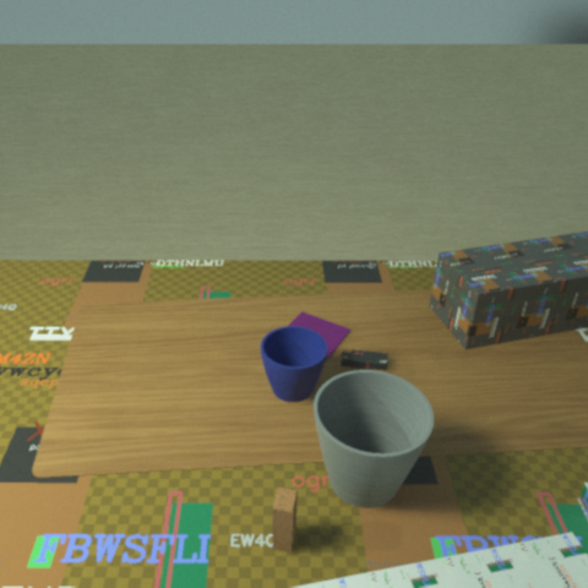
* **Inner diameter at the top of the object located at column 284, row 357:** 6.1 cm
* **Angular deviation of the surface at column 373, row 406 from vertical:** 12 deg
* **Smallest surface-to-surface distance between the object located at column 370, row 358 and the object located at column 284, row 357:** 3.9 cm
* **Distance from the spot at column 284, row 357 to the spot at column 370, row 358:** 9.6 cm
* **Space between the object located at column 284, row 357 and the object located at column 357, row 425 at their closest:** 5.3 cm
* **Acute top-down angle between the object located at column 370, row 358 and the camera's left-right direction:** 6 deg
